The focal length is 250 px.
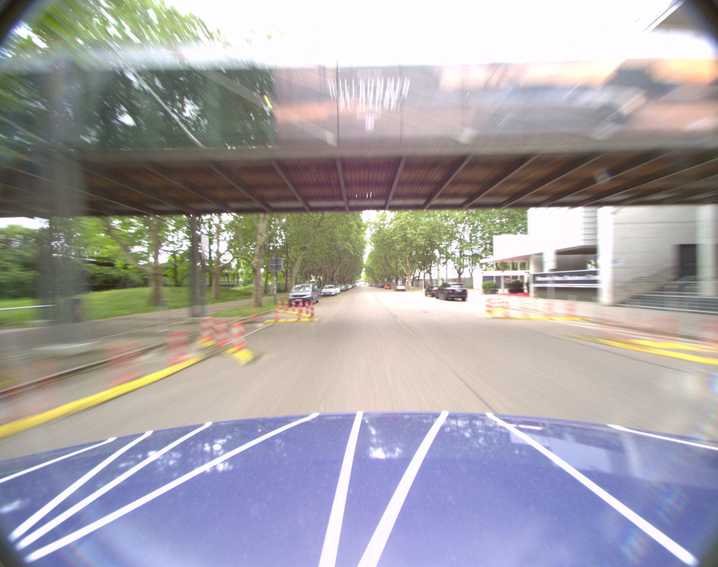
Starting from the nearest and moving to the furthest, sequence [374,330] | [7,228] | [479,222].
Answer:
[374,330], [7,228], [479,222]

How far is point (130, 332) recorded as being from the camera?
9877 millimetres

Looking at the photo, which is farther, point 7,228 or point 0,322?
point 7,228

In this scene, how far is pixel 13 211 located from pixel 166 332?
8271 millimetres

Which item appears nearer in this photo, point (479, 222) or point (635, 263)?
point (635, 263)

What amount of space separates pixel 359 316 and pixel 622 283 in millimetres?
16455

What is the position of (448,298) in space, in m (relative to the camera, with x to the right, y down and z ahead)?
(8.23, 1.15, 23.71)

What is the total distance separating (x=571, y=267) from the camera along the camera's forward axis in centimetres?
2491

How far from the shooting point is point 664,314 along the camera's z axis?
41.6ft

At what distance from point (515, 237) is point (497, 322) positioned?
143 ft

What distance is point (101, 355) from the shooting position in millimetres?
6757

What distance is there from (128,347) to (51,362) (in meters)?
1.66

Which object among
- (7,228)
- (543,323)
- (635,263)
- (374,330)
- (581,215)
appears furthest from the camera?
(7,228)

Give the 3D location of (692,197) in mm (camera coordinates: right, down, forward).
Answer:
(13041, -3482, 9895)

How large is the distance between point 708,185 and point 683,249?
10.1m

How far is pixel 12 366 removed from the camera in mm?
5902

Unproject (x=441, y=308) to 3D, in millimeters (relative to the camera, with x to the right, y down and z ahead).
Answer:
(5266, 1442, 16478)

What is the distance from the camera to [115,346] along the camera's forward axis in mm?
7761

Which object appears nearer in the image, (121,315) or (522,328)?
(522,328)

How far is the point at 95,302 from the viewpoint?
18.4m

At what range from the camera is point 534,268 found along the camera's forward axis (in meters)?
25.0

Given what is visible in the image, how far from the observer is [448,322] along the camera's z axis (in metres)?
10.5

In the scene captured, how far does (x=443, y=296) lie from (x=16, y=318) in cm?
2857
